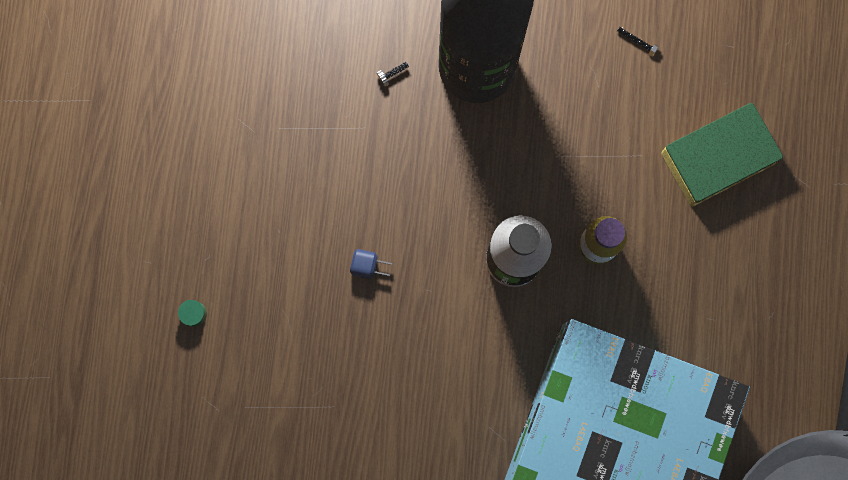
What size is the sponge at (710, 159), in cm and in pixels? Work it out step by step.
Actual size: about 11.5 cm
Opposite edges: (675, 178), (768, 130)
Size in the image = sqrt((768 - 675)^2 + (178 - 130)^2) = 105 px
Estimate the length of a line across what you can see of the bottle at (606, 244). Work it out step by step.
Actual size: about 4.2 cm
Opposite edges: (588, 226), (616, 254)
Size in the image = sqrt((616 - 588)^2 + (254 - 226)^2) = 40 px
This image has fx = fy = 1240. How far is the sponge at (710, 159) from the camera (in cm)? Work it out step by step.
Distance from the camera = focal length * actual size / size in the image = 1240 * 11.5 / 105 = 135.8 cm
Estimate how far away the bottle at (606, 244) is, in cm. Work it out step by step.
Distance from the camera = focal length * actual size / size in the image = 1240 * 4.2 / 40 = 130.2 cm
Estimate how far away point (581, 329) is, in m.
1.261
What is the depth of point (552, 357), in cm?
131.2
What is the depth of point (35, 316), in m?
1.362
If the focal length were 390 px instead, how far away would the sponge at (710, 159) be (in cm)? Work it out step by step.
Distance from the camera = focal length * actual size / size in the image = 390 * 11.5 / 105 = 42.7 cm
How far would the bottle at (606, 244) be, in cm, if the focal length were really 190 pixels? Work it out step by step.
Distance from the camera = focal length * actual size / size in the image = 190 * 4.2 / 40 = 19.9 cm
